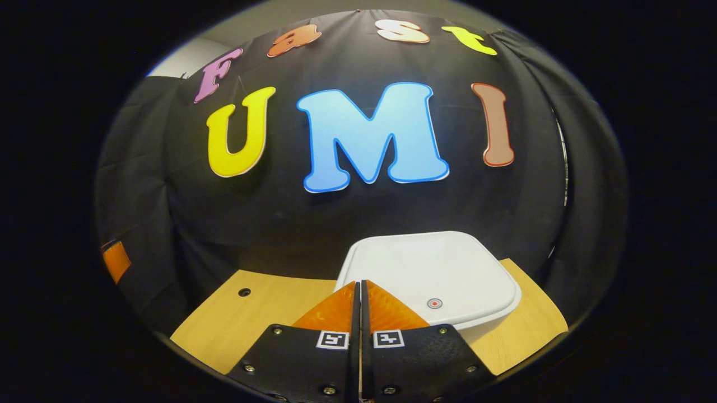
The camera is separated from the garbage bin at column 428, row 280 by 18.7 cm.
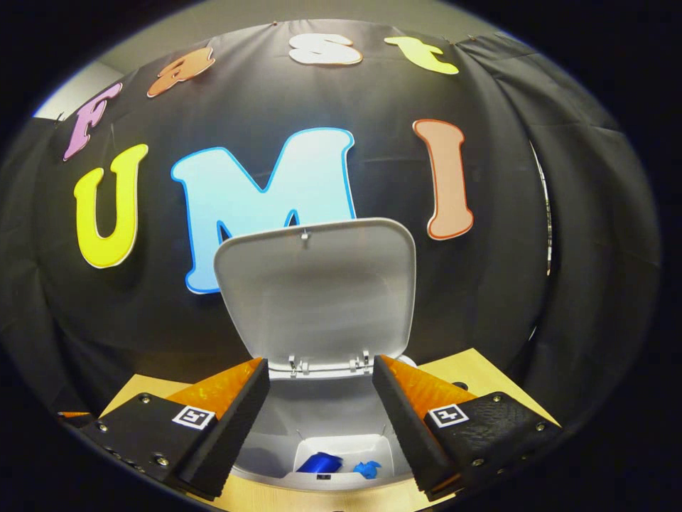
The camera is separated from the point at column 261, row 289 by 21.9 cm.
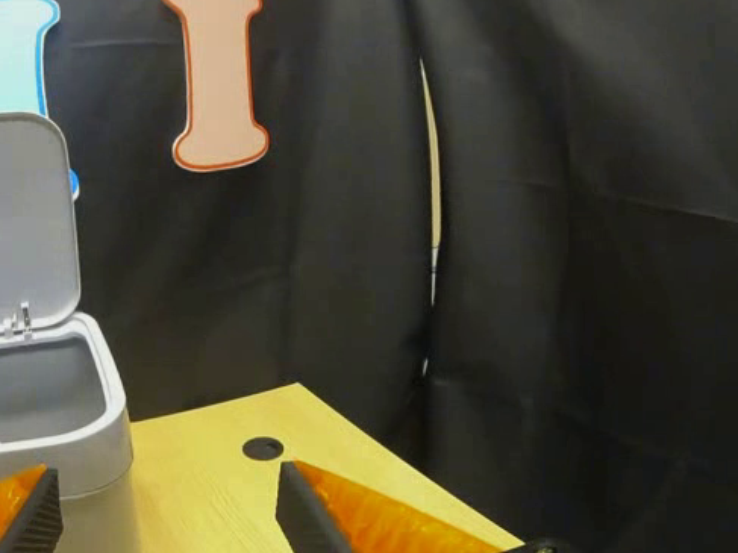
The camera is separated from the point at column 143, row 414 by 66.3 cm.
